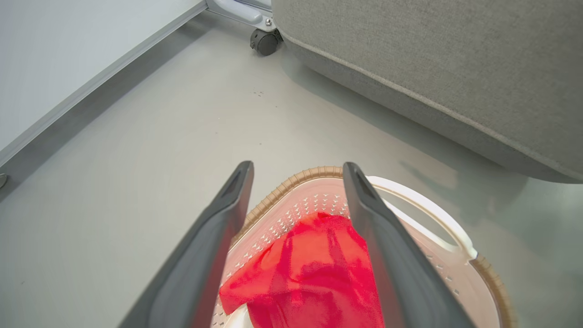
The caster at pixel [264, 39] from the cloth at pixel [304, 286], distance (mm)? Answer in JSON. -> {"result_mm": 493}
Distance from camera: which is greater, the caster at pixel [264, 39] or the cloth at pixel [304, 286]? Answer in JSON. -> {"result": "caster"}
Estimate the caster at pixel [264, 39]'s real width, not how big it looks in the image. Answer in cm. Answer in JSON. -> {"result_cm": 6.4}
